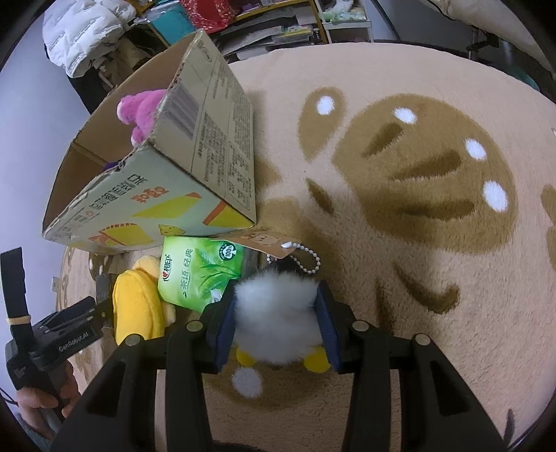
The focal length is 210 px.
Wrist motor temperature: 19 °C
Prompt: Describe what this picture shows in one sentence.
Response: A black gripper is over a fluffy white item with yellow parts on a beige, brown-patterned cloth, next to a cardboard box with a pink item inside and some green and yellow things beside it.

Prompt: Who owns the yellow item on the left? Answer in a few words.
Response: Can't tell from the photo.

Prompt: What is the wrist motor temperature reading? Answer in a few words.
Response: 19 °C

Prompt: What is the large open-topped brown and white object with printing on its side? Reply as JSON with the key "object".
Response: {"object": "cardboard box"}

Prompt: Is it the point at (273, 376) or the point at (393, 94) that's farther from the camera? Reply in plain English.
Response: The farther one is the point at (393, 94).

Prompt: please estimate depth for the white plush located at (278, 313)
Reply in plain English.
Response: I'd estimate 9.6 centimetres.

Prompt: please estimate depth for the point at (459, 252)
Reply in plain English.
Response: Somewhere near 10.2 centimetres.

